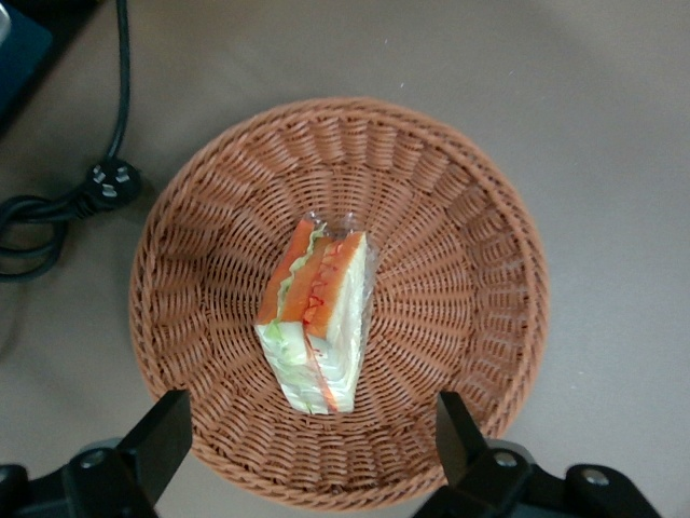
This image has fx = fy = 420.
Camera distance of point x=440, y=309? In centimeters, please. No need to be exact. approximately 33cm
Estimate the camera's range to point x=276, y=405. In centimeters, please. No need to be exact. approximately 34cm
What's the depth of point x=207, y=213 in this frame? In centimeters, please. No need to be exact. approximately 31cm
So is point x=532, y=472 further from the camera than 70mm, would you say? yes
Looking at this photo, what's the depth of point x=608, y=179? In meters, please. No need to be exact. approximately 0.34m
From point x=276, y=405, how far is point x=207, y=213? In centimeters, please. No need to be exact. approximately 16cm
